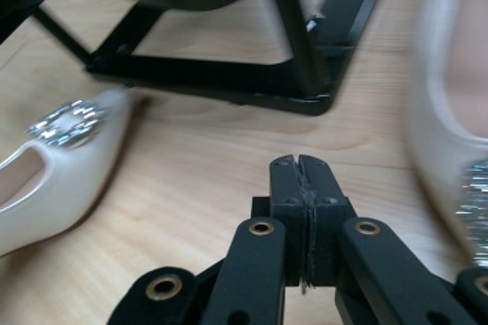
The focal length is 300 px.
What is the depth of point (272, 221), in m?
0.073
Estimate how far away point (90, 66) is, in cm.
29.8
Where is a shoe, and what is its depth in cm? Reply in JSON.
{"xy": [40, 189], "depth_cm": 18.3}
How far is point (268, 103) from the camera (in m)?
0.200
